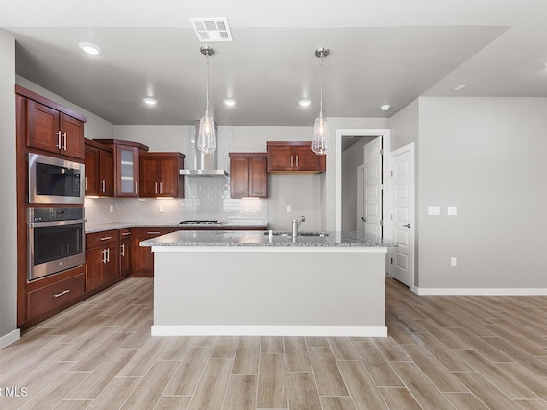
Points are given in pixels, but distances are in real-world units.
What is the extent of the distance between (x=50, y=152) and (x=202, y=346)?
2.46 m

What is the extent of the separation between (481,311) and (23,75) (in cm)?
593

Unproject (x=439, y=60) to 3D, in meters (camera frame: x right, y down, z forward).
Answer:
(1.69, -1.47, 2.99)

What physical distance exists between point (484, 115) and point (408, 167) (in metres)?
1.18

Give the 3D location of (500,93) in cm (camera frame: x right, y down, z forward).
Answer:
(299, -147, 388)

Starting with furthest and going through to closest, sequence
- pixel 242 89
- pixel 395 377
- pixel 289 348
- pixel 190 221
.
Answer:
pixel 190 221
pixel 242 89
pixel 289 348
pixel 395 377

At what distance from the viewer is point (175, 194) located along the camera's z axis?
513cm

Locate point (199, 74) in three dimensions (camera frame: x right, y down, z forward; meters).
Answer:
(-0.84, -1.48, 3.29)

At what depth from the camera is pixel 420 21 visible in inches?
91.9

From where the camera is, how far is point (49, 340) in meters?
2.61

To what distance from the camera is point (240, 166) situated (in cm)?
522

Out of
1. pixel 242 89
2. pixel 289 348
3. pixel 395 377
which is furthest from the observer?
pixel 242 89

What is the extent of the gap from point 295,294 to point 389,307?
143 centimetres

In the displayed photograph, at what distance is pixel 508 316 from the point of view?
10.6 feet

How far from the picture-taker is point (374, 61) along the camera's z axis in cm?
301

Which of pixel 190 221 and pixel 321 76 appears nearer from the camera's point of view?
pixel 321 76

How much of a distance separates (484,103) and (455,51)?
1692 mm

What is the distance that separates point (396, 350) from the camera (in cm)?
247

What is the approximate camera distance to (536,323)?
10.0 ft

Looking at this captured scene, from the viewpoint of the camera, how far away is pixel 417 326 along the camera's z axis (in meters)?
2.95

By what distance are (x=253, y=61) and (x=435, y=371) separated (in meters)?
3.16

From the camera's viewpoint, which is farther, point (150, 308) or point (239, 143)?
point (239, 143)

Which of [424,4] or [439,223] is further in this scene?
[439,223]
